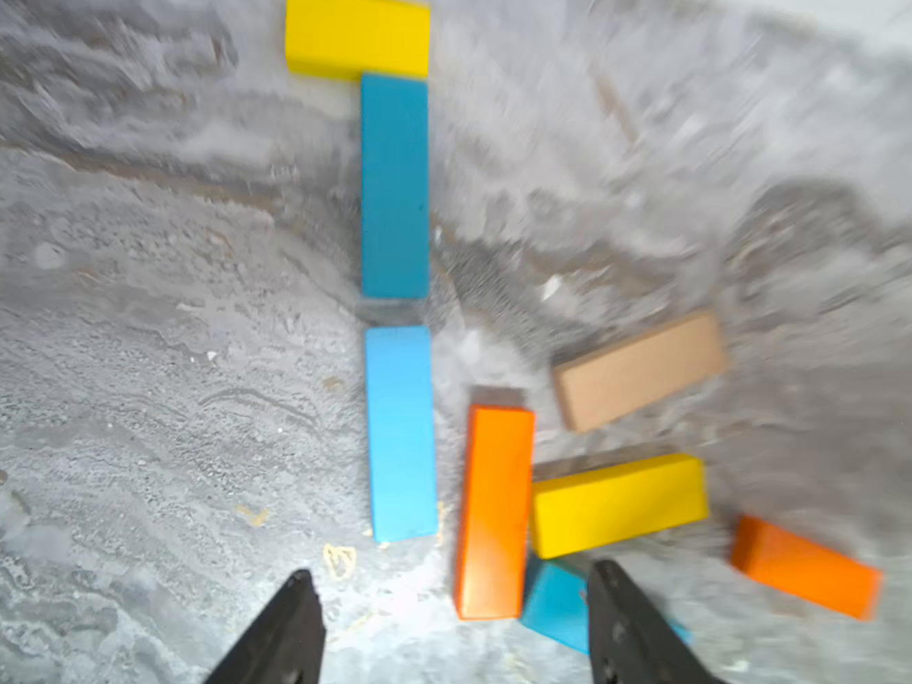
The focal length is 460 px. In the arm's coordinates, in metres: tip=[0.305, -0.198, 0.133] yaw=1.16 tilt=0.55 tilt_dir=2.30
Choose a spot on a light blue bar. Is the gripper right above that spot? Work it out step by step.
Light blue bar: pixel (402, 430)
Where the gripper would land: (395, 454)
Gap right in the image ≈ 0.003 m
Gap up in the image ≈ 0.010 m
Image right, in the arm's axes = (cos(yaw), sin(yaw)) = (cos(1.16), sin(1.16)) = (0.399, 0.917)
Image up, in the arm's axes = (-sin(yaw), cos(yaw)) = (-0.917, 0.399)
Move = gap right · image right + gap up · image up = 0.003 · (0.399, 0.917) + 0.010 · (-0.917, 0.399) = (-0.008, 0.007) m
Goal = tip + move = (0.305, -0.198) + (-0.008, 0.007) = (0.297, -0.191) m
Length of the move = √((-0.008)² + 0.007²) = 0.011 m
Lined up (within 0.02 m)? 0.011 < 0.02, so yes
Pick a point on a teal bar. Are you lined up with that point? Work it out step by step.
Teal bar: pixel (395, 186)
Where the gripper would land: (395, 454)
Gap right in the image ≈ -0.001 m
Gap up in the image ≈ 0.107 m
Image right, in the arm's axes = (cos(yaw), sin(yaw)) = (cos(1.16), sin(1.16)) = (0.399, 0.917)
Image up, in the arm's axes = (-sin(yaw), cos(yaw)) = (-0.917, 0.399)
Move = gap right · image right + gap up · image up = -0.001 · (0.399, 0.917) + 0.107 · (-0.917, 0.399) = (-0.099, 0.042) m
Goal = tip + move = (0.305, -0.198) + (-0.099, 0.042) = (0.206, -0.156) m
Length of the move = √((-0.099)² + 0.042²) = 0.108 m
Lined up (within 0.02 m)? 0.108 ≥ 0.02, so no
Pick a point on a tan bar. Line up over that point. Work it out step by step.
Tan bar: pixel (636, 370)
Where the gripper would land: (395, 454)
Gap right in the image ≈ 0.116 m
Gap up in the image ≈ 0.031 m
Image right, in the arm's axes = (cos(yaw), sin(yaw)) = (cos(1.16), sin(1.16)) = (0.399, 0.917)
Image up, in the arm's axes = (-sin(yaw), cos(yaw)) = (-0.917, 0.399)
Move = gap right · image right + gap up · image up = 0.116 · (0.399, 0.917) + 0.031 · (-0.917, 0.399) = (0.018, 0.119) m
Goal = tip + move = (0.305, -0.198) + (0.018, 0.119) = (0.323, -0.079) m
Length of the move = √(0.018² + 0.119²) = 0.120 m
Already lined up (within 0.02 m)? 0.120 ≥ 0.02, so no
